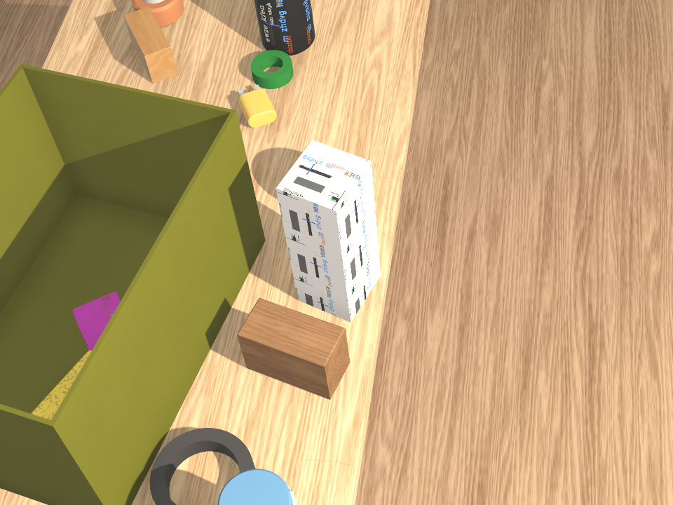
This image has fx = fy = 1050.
What's farther from the viewpoint: the box at pixel x=331, y=229 or the charger at pixel x=256, y=107?
Answer: The charger is deeper.
What's farther from the viewpoint: point x=162, y=210 or the block at pixel x=294, y=348?
Answer: Point x=162, y=210 is deeper.
What's farther from the viewpoint: point x=62, y=380 or point x=610, y=496?
Answer: Point x=610, y=496 is deeper.
